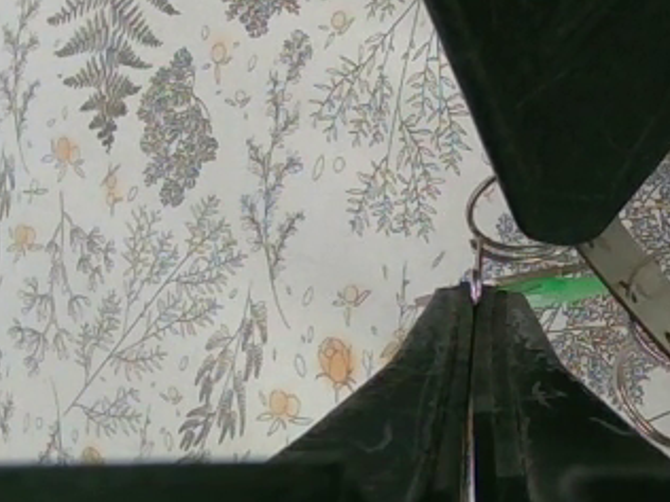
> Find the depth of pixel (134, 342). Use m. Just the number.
0.480
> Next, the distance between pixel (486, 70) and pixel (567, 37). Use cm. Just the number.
1.1
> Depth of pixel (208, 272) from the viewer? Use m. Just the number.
0.446
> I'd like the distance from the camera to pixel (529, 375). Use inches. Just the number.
3.9
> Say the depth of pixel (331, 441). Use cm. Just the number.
8.4
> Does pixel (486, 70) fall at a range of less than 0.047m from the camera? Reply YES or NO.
NO.
